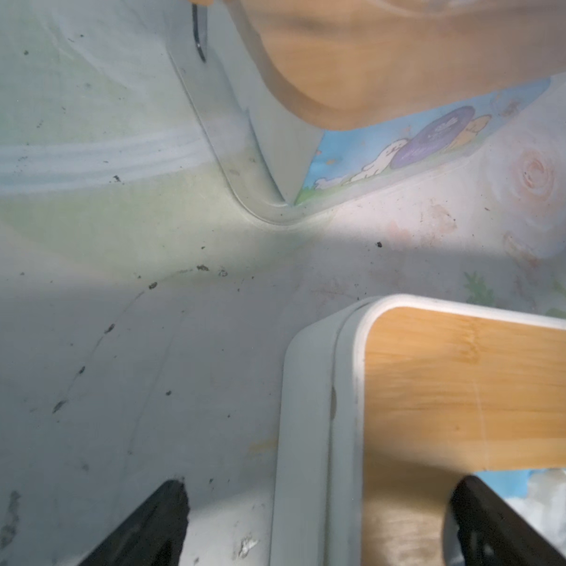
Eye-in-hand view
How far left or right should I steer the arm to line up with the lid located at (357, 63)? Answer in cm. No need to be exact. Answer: 1 centimetre to the right
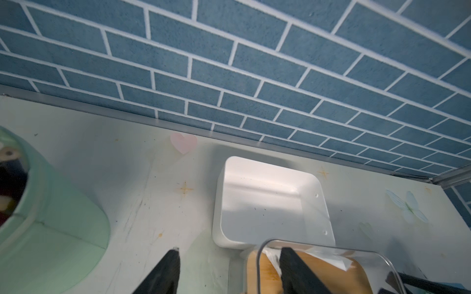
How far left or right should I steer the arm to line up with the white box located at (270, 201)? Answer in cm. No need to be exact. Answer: 8 centimetres to the right
